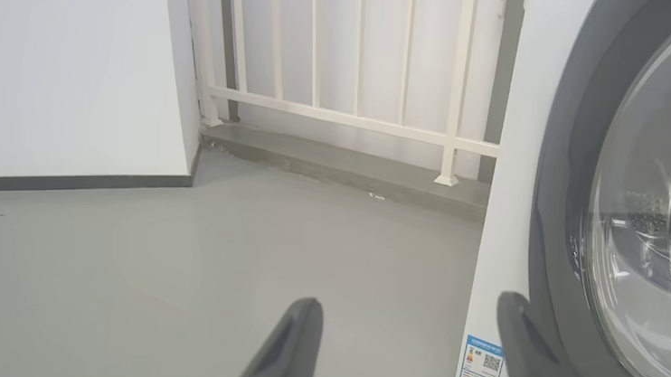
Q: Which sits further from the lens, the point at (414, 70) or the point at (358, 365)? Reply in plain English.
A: In terms of distance to the camera, between the point at (358, 365) and the point at (414, 70) the larger belongs to the point at (414, 70).
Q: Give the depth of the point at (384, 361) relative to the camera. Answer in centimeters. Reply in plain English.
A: The point at (384, 361) lies at roughly 80 centimetres from the camera.
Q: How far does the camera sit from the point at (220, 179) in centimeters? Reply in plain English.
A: The distance from the camera to the point at (220, 179) is 164 centimetres.
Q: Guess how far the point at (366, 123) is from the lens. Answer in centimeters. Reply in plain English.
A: The range from the camera to the point at (366, 123) is 156 centimetres.
